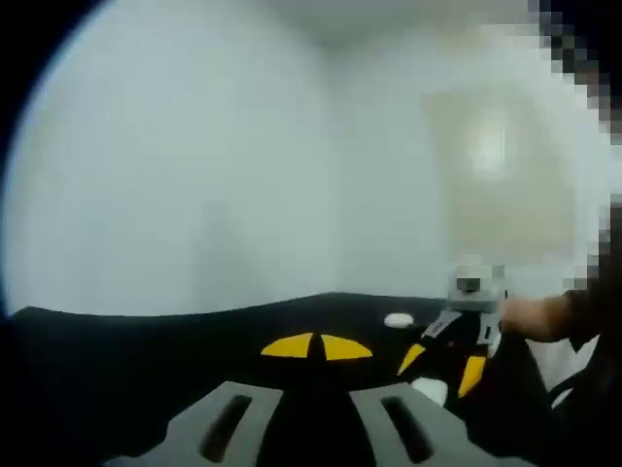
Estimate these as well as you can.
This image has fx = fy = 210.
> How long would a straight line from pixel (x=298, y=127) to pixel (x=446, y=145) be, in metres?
around 0.635 metres
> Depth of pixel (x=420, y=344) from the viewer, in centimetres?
around 21.3 centimetres
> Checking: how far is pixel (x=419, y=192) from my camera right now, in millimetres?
around 747 millimetres
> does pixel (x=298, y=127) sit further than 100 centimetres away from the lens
no
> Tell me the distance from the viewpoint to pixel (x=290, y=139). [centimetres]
around 75.6 centimetres
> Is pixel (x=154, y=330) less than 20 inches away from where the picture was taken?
yes
